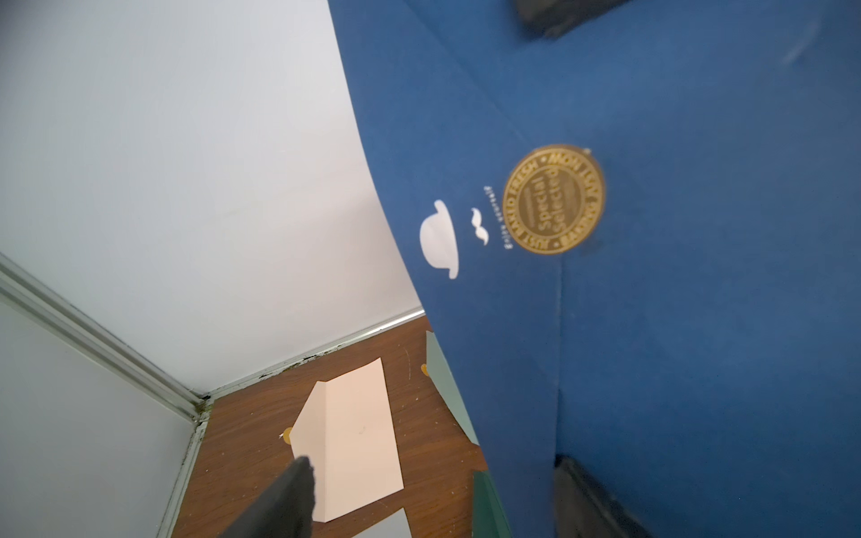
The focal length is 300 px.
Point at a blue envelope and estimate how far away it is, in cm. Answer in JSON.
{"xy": [737, 161], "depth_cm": 5.8}
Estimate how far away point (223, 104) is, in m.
0.37
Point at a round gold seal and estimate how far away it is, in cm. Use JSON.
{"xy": [554, 187], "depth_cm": 7.4}
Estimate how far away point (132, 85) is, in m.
0.34
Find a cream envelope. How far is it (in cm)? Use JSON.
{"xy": [342, 432], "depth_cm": 46.7}
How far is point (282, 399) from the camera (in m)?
0.55
